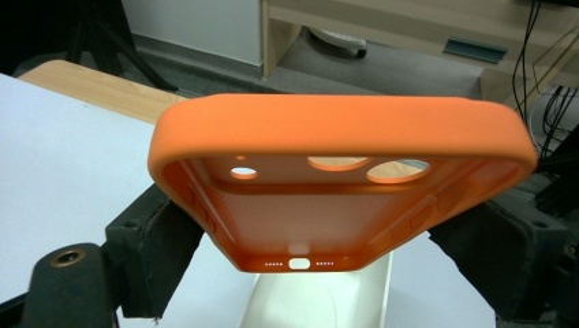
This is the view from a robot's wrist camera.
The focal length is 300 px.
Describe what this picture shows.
A gripper with black jaws holds an orange phone case above a white surface, with a pale object below it and furniture and cables in the background.
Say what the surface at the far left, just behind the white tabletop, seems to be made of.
It seems to be made of light-coloured wood or a wood-look material.
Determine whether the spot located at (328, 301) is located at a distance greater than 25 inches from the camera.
no
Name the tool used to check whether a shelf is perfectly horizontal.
A spirit level
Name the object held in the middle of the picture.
It is an orange phone case.
